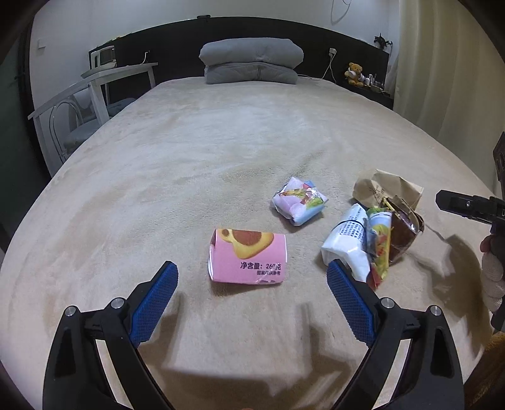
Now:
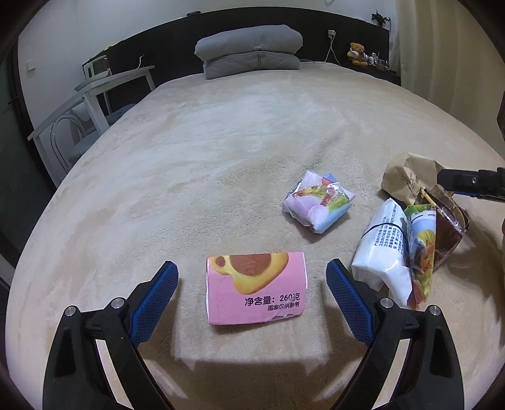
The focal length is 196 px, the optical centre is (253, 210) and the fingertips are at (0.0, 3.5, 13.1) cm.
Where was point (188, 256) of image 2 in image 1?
[194, 234]
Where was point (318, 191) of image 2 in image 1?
[299, 193]
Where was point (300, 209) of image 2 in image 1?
[283, 206]
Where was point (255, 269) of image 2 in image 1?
[249, 241]
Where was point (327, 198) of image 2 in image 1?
[305, 198]
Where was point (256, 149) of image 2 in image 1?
[251, 156]
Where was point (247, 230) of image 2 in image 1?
[241, 218]
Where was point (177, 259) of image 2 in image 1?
[184, 235]
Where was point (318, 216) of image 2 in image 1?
[298, 211]
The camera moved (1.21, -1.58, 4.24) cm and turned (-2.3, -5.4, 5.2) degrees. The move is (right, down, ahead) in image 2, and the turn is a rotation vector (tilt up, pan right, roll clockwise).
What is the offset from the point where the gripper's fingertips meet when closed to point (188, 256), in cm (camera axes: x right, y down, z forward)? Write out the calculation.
In image 1: (194, 234)
Lens distortion: small
Without the rotation = (194, 234) rotated by (2.3, 5.4, -5.2) degrees = (216, 230)
Shift in x = 216 − 188 = 28 px
Pixels from centre = 216 − 253 = -37 px
Depth = (focal length × move right − pixels from centre × move ahead) / shift = (196 × 1.21 − (-37) × 4.24) / 28 = (237.16 − (-156.88)) / 28 = 394.04 / 28 = 14.1 cm
Right of the camera ≈ -5.0 cm
Down from the camera ≈ 3.5 cm
From the fingertips = (right, down, depth) − fingertips = (-5.0, 3.5, 14.1) − (0.0, 3.5, 13.1) = (-5.0, 0.0, 1.0) cm
Between the fingers? maybe
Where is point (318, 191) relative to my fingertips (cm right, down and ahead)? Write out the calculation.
In image 1: (299, 193)
Lens distortion: small
Without the rotation = (299, 193) rotated by (2.3, 5.4, -5.2) degrees = (317, 179)
Shift in y = 179 − 191 = -12 px
Pixels from centre = 179 − 210 = -31 px
Depth = (focal length × move down − pixels from centre × move ahead) / shift = (196 × (-1.58) − (-31) × 4.24) / (-12) = (-309.68 − (-131.44)) / (-12) = -178.24 / (-12) = 14.9 cm
Right of the camera ≈ 5.2 cm
Down from the camera ≈ -1.5 cm
From the fingertips = (right, down, depth) − fingertips = (5.2, -1.5, 14.9) − (0.0, 3.5, 13.1) = (5.2, -5.0, 1.8) cm
Between the fingers? no
